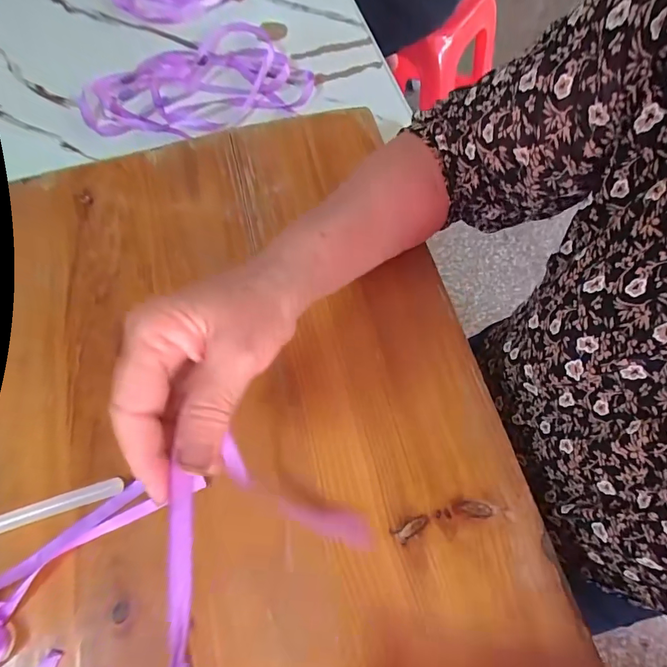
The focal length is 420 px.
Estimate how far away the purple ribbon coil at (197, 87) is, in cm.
49.0
